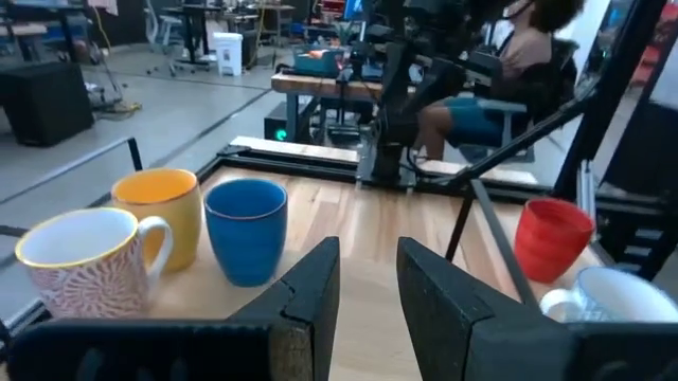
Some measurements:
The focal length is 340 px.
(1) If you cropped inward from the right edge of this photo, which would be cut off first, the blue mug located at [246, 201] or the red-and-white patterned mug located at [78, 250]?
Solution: The blue mug.
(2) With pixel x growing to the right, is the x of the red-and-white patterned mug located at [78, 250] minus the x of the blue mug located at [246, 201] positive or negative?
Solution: Negative.
